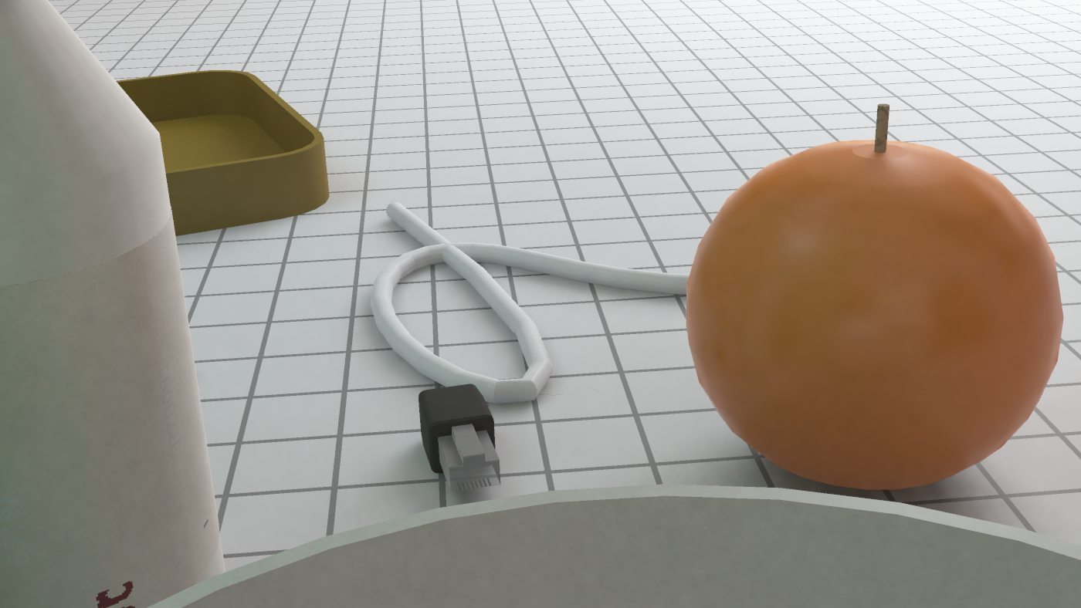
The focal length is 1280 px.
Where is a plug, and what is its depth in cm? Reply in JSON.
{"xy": [459, 437], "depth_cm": 29.7}
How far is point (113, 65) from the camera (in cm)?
73.9
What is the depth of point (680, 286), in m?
0.399
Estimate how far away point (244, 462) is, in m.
0.314
